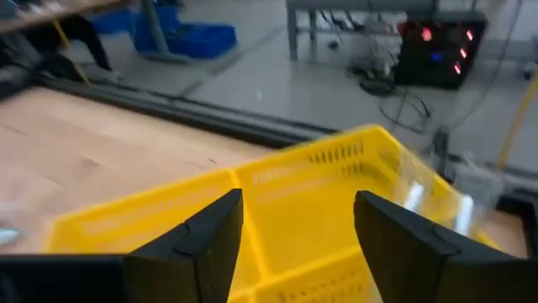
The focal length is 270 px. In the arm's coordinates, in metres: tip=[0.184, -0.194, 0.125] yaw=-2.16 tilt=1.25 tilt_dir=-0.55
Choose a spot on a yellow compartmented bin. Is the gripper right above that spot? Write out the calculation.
Yellow compartmented bin: pixel (292, 253)
Spot straight below the gripper: below the picture
Error right in the picture ≈ -0.008 m
Error up in the picture ≈ 0.057 m
Picture right, in the arm's axes = (cos(yaw), sin(yaw)) = (cos(-2.16), sin(-2.16)) = (-0.556, -0.831)
Picture up, in the arm's axes = (-sin(yaw), cos(yaw)) = (0.831, -0.556)
Move = error right · picture right + error up · picture up = -0.008 · (-0.556, -0.831) + 0.057 · (0.831, -0.556) = (0.052, -0.025) m
Goal = tip + move = (0.184, -0.194) + (0.052, -0.025) = (0.236, -0.219) m
Distance to move = √(0.052² + (-0.025)²) = 0.058 m
Lined up (within 0.02 m)? 0.058 ≥ 0.02, so no
